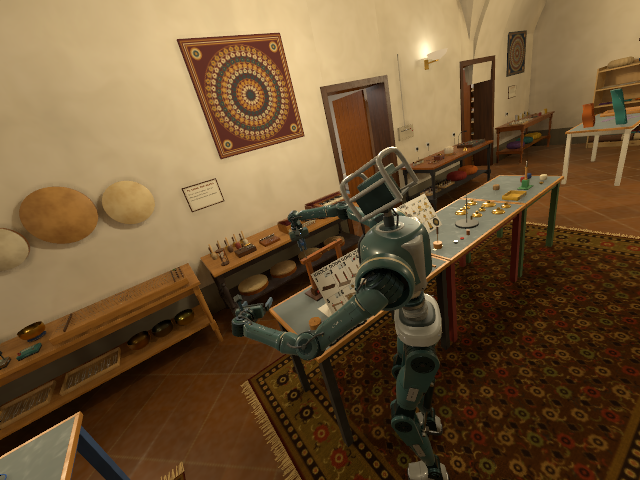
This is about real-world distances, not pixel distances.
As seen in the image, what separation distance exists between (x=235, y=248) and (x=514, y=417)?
8.839 ft

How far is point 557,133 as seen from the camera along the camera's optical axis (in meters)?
6.341

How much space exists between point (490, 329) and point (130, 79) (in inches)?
145.23

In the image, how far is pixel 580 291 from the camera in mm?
2261

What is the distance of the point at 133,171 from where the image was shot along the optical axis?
2529 mm

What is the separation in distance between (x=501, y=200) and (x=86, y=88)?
3.691 m

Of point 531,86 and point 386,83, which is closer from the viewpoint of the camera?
point 386,83

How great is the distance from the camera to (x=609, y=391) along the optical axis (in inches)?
61.15

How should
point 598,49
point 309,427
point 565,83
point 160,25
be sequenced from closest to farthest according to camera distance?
1. point 309,427
2. point 160,25
3. point 598,49
4. point 565,83

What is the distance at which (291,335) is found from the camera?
905 millimetres

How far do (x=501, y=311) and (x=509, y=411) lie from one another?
0.895 m

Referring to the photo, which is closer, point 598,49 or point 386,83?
point 386,83

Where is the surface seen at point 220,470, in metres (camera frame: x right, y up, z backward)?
(-0.609, -1.412, -1.656)

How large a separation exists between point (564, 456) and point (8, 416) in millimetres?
3768

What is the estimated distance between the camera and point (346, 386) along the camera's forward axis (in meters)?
1.967

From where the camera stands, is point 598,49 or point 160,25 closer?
point 160,25

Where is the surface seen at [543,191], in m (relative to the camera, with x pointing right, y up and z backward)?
(1.993, 0.432, -2.410)

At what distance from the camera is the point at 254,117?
3018mm

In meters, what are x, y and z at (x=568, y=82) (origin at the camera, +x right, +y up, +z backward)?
(5.387, 3.414, -5.860)

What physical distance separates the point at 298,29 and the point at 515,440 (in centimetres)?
407.6

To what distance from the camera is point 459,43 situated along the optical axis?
4.695 m

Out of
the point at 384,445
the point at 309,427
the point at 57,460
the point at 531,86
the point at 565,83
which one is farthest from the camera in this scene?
the point at 531,86

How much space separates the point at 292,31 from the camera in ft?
10.080
